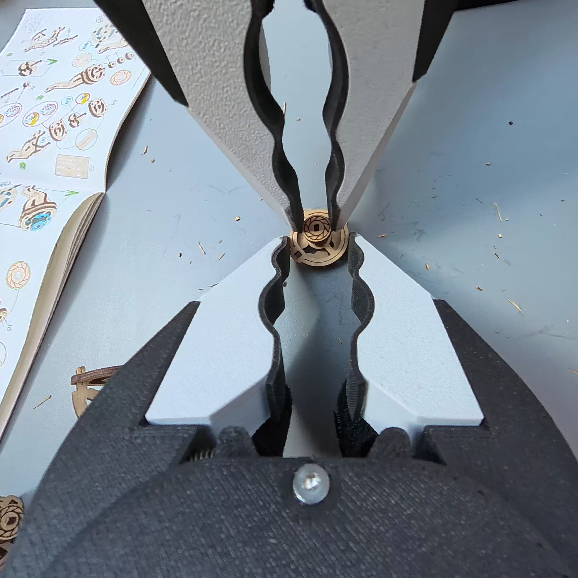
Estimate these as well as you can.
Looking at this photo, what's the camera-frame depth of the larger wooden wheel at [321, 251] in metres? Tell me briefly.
That's 0.148m.
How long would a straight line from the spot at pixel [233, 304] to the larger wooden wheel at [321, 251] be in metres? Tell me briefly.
Close to 0.065m.
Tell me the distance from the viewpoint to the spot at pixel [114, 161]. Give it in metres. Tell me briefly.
It's about 0.201m away.
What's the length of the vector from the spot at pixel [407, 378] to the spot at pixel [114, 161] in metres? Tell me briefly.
It's about 0.213m.
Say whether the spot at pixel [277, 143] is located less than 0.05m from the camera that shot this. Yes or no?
no
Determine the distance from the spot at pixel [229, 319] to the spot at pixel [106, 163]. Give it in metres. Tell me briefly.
Straight line: 0.162m.
